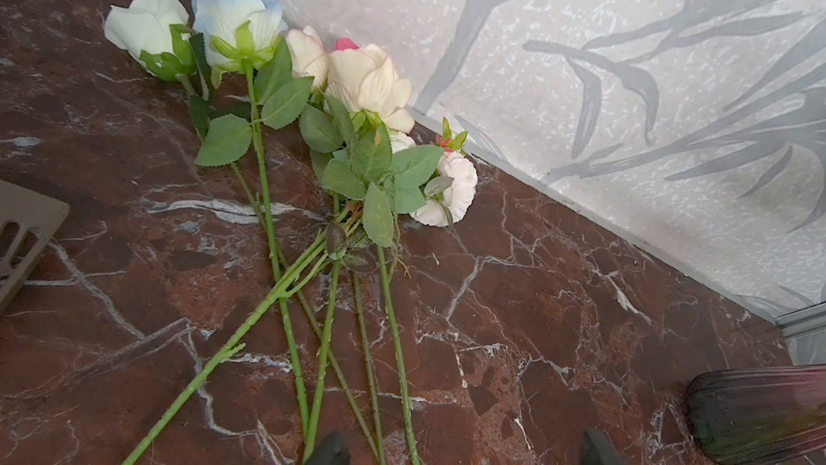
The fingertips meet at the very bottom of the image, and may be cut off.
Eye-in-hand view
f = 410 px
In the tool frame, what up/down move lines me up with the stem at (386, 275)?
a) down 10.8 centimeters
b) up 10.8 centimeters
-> a) down 10.8 centimeters
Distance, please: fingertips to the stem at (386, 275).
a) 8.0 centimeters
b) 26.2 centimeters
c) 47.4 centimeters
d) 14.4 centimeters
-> b) 26.2 centimeters
